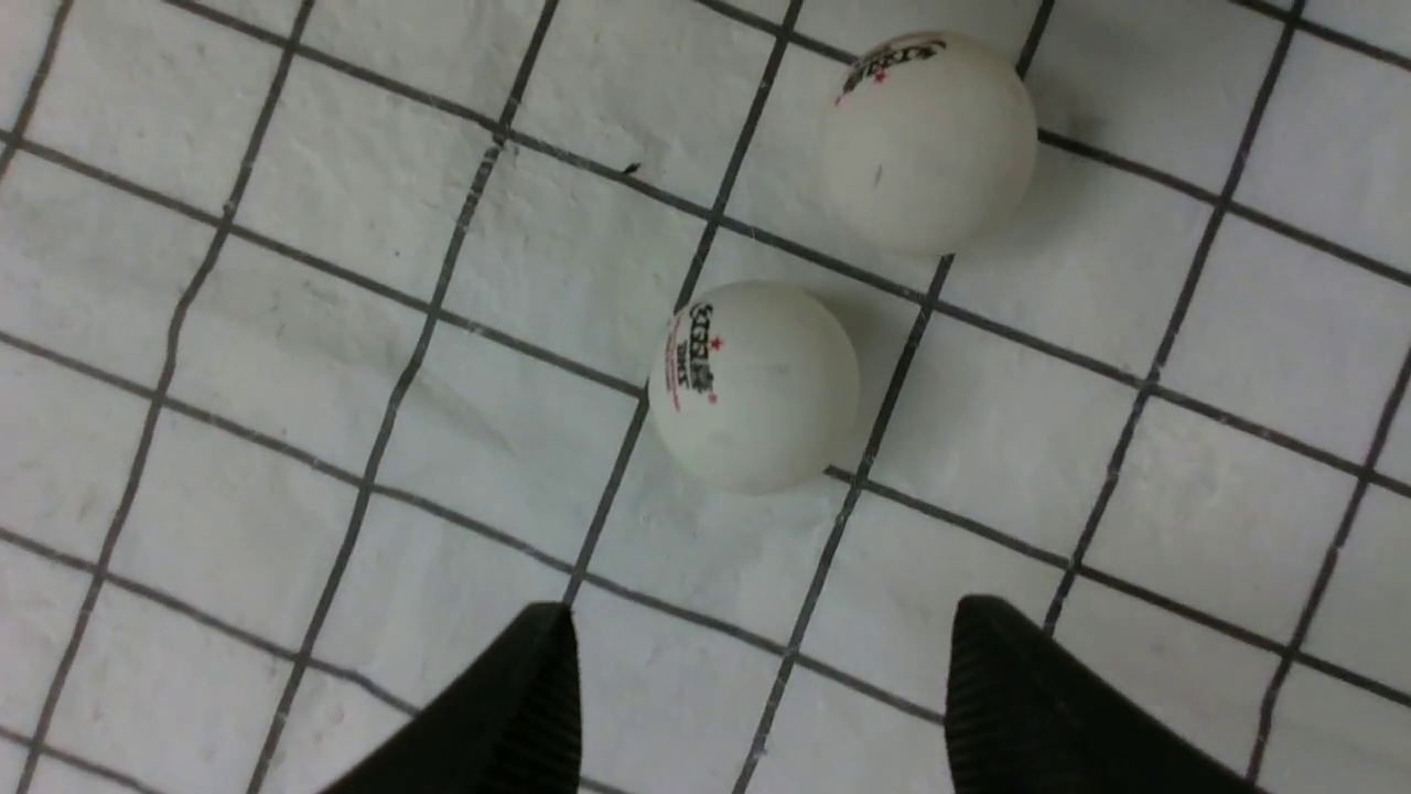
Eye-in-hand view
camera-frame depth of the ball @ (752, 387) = 0.171 m
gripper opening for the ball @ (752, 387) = 0.038 m
